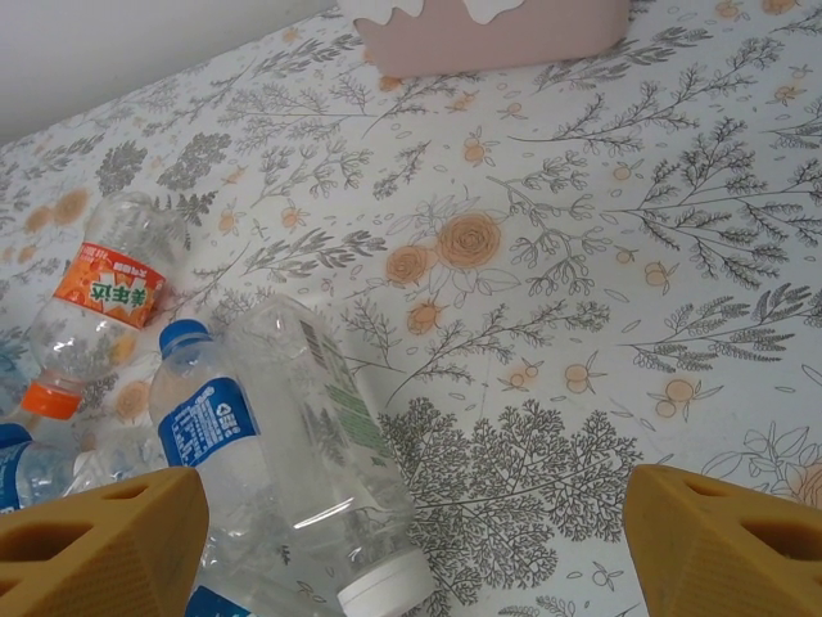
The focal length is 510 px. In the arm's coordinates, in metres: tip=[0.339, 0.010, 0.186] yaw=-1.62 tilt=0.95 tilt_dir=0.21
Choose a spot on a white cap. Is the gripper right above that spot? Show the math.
White cap: at (401, 581)
Where the gripper would land: (537, 526)
Gap right in the image ≈ -0.051 m
Gap up in the image ≈ -0.022 m
Image right, in the arm's axes = (cos(yaw), sin(yaw)) = (cos(-1.62), sin(-1.62)) = (-0.049, -0.999)
Image up, in the arm's axes = (-sin(yaw), cos(yaw)) = (0.999, -0.049)
Move = gap right × image right + gap up × image up = -0.051 × (-0.049, -0.999) + (-0.022) × (0.999, -0.049) = (-0.019, 0.052) m
New position = tip + move = (0.339, 0.010) + (-0.019, 0.052) = (0.320, 0.062) m
Distance to move = √((-0.019)² + 0.052²) = 0.055 m
Lined up (within 0.02 m)? 0.055 ≥ 0.02, so no
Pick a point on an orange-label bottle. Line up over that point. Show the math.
Orange-label bottle: at (104, 282)
Where the gripper would land: (537, 526)
Gap right in the image ≈ -0.256 m
Gap up in the image ≈ 0.148 m
Image right, in the arm's axes = (cos(yaw), sin(yaw)) = (cos(-1.62), sin(-1.62)) = (-0.049, -0.999)
Image up, in the arm's axes = (-sin(yaw), cos(yaw)) = (0.999, -0.049)
Move = gap right × image right + gap up × image up = -0.256 × (-0.049, -0.999) + 0.148 × (0.999, -0.049) = (0.160, 0.248) m
New position = tip + move = (0.339, 0.010) + (0.160, 0.248) = (0.499, 0.258) m
Distance to move = √(0.160² + 0.248²) = 0.295 m
Lined up to begin with (within 0.02 m)? 0.295 ≥ 0.02, so no
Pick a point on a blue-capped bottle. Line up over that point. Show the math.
Blue-capped bottle: at (203, 420)
Where the gripper would land: (537, 526)
Gap right in the image ≈ -0.154 m
Gap up in the image ≈ 0.049 m
Image right, in the arm's axes = (cos(yaw), sin(yaw)) = (cos(-1.62), sin(-1.62)) = (-0.049, -0.999)
Image up, in the arm's axes = (-sin(yaw), cos(yaw)) = (0.999, -0.049)
Move = gap right × image right + gap up × image up = -0.154 × (-0.049, -0.999) + 0.049 × (0.999, -0.049) = (0.056, 0.151) m
New position = tip + move = (0.339, 0.010) + (0.056, 0.151) = (0.395, 0.161) m
Distance to move = √(0.056² + 0.151²) = 0.161 m
Lined up to begin with (within 0.02 m)? 0.161 ≥ 0.02, so no
